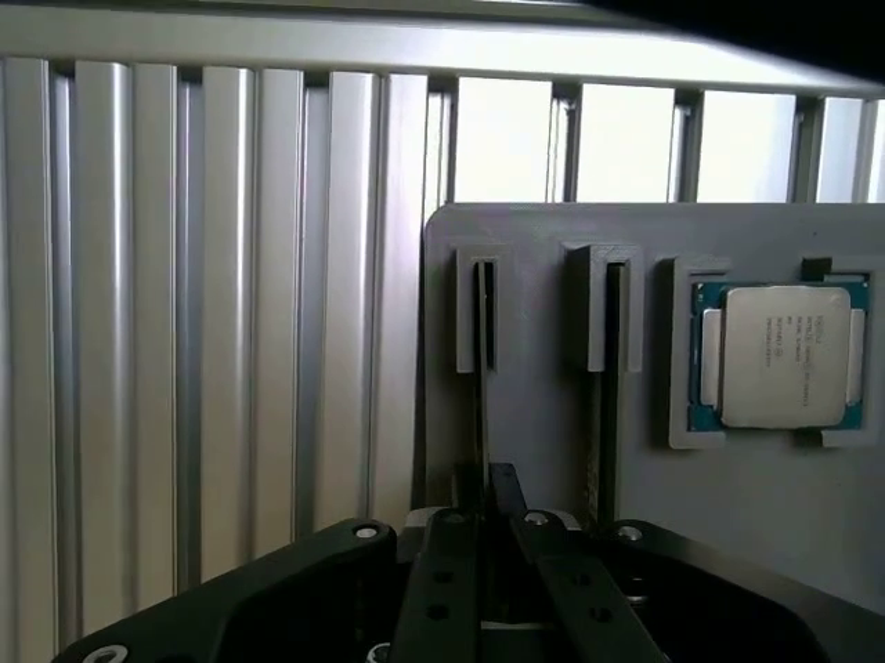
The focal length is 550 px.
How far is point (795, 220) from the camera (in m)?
0.173
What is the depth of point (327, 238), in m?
0.177
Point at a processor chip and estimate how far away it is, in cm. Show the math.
Position in the image: (784, 334)
Opposite edges: (784, 427), (787, 286)
Size in pixels = sqrt((787 - 784)^2 + (427 - 286)^2) = 141 px
True size ≈ 4.2 cm
Depth = focal length * true size / size in pixels = 550 * 4.2 / 141 = 16.4 cm
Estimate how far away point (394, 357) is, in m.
0.179
